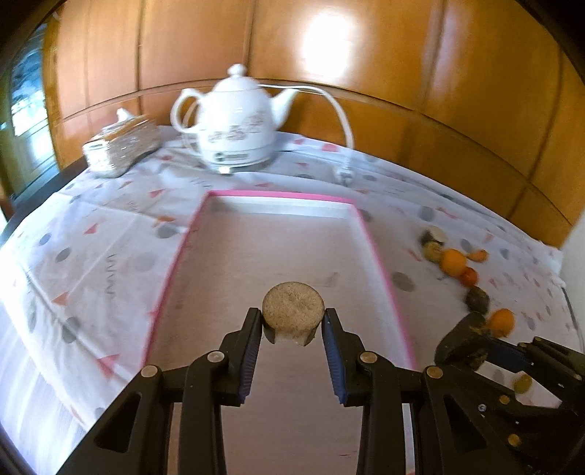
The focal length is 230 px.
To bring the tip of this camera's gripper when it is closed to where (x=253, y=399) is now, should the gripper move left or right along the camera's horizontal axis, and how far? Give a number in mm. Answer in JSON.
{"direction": "left", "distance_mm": 26}

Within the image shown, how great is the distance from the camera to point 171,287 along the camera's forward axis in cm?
16.6

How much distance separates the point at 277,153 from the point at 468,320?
44.7 cm

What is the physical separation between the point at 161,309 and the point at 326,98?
47.8cm

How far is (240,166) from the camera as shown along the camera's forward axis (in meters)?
0.364

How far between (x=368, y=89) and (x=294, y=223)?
351mm

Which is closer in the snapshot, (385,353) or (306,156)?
(385,353)

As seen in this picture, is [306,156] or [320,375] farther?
[306,156]

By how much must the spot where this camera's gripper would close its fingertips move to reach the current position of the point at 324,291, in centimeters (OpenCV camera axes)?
(3.2, 0.0, 7.7)

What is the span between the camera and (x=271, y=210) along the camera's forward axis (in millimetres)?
282

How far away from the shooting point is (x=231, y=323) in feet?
0.570

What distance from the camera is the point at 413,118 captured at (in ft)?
1.198

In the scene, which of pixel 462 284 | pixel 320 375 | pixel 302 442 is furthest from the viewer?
pixel 462 284

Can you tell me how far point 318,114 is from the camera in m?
0.420

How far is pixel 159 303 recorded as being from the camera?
0.473 feet

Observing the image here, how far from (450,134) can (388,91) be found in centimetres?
16.9

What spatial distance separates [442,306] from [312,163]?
0.348 metres

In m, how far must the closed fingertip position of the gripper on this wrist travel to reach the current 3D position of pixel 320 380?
0.066

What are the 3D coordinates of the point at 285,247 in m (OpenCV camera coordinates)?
(-0.006, -0.007, 0.244)

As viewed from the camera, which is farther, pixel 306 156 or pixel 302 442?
pixel 306 156

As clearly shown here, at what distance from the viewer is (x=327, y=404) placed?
135 mm

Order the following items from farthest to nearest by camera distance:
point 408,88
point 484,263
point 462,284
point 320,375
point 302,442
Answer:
point 408,88, point 484,263, point 462,284, point 320,375, point 302,442

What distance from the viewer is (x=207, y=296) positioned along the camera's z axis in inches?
7.41

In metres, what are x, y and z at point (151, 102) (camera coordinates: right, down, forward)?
(-0.417, -0.454, 0.459)

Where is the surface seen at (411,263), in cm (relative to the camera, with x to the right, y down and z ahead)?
(15.3, 1.2, 25.5)

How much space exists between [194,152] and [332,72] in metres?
0.336

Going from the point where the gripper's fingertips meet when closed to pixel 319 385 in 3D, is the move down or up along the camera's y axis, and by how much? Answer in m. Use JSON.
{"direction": "down", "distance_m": 0.062}
